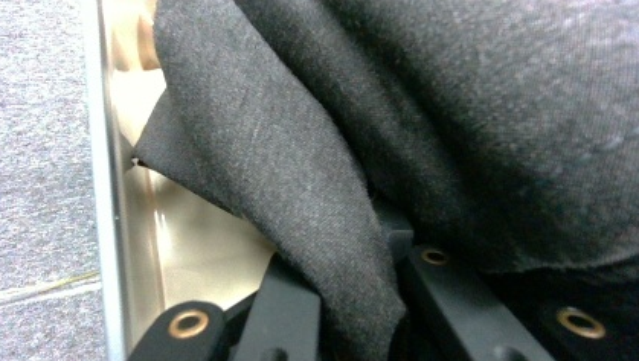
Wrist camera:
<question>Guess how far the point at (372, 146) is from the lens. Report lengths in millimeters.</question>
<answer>77 mm</answer>
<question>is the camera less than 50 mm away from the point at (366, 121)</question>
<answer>Nope</answer>
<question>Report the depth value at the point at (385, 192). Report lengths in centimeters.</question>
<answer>8.5 cm</answer>
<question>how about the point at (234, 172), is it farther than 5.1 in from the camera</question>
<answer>Nope</answer>
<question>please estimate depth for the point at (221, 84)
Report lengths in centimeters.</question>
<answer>7.1 cm</answer>
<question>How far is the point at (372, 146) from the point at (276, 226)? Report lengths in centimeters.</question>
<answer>2.9 cm</answer>
